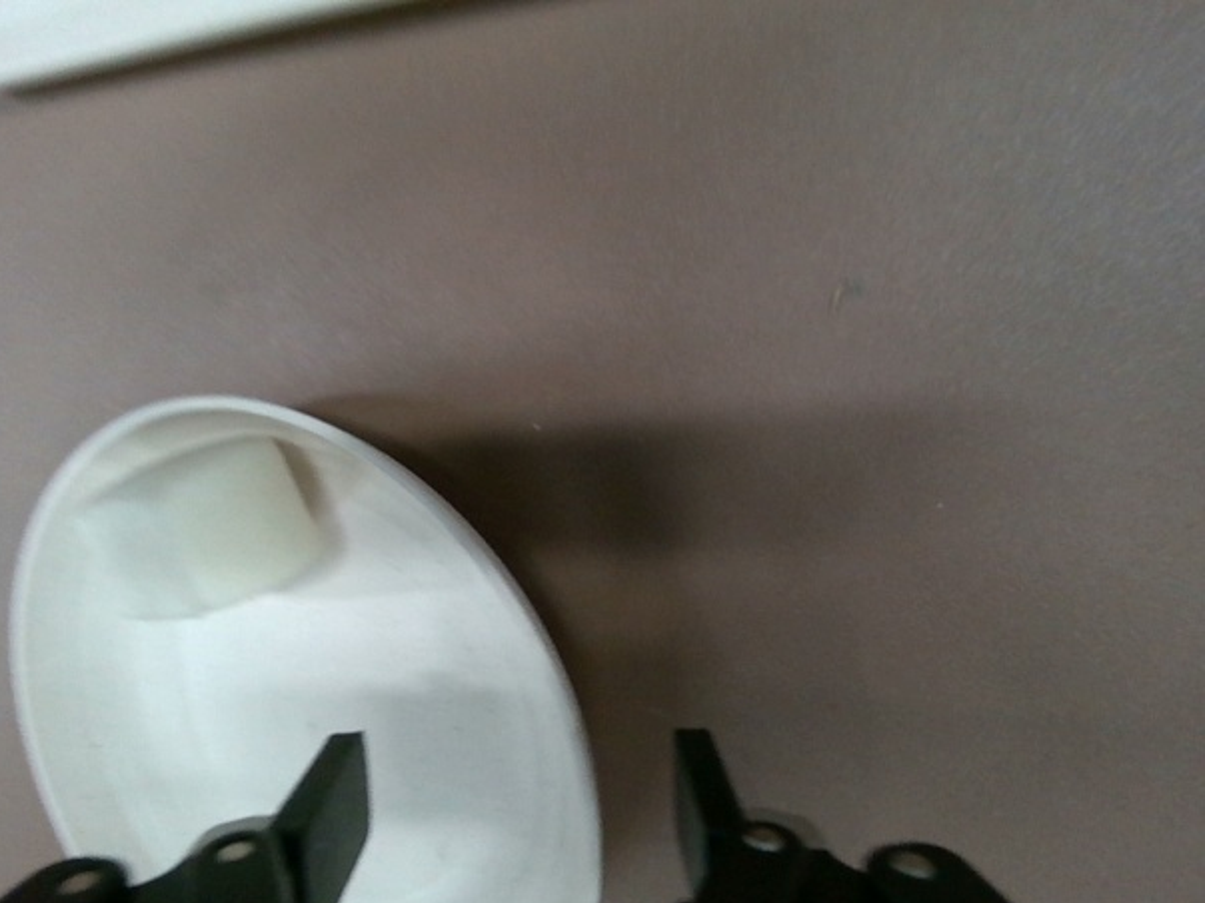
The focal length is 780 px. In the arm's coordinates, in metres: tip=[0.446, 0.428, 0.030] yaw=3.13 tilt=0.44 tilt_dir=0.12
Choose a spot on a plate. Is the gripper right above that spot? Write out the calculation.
Plate: at (168, 730)
Spot straight below the gripper: (560, 721)
Gap right in the image ≈ -0.133 m
Gap up in the image ≈ -0.028 m
Image right, in the arm's axes = (cos(yaw), sin(yaw)) = (cos(3.13), sin(3.13)) = (-1.000, 0.012)
Image up, in the arm's axes = (-sin(yaw), cos(yaw)) = (-0.012, -1.000)
Move = gap right × image right + gap up × image up = -0.133 × (-1.000, 0.012) + (-0.028) × (-0.012, -1.000) = (0.133, 0.026) m
Goal = tip + move = (0.446, 0.428) + (0.133, 0.026) = (0.579, 0.454) m
Distance to move = √(0.133² + 0.026²) = 0.136 m
Lined up (within 0.02 m)? 0.136 ≥ 0.02, so no
